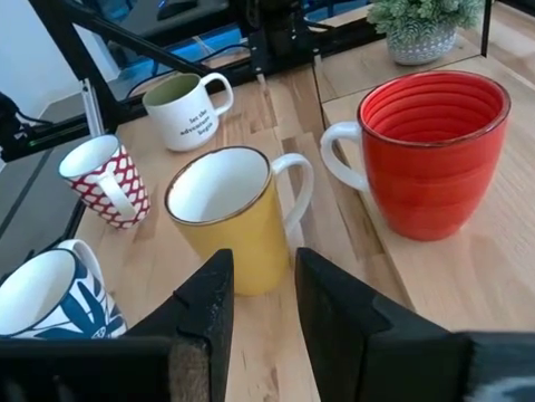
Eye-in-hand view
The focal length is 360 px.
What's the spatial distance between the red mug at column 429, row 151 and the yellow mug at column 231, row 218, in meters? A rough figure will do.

Roughly 0.14 m

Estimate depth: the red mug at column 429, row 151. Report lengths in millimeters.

Roughly 211 mm

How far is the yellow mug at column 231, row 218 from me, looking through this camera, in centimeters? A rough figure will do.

Roughly 27 cm

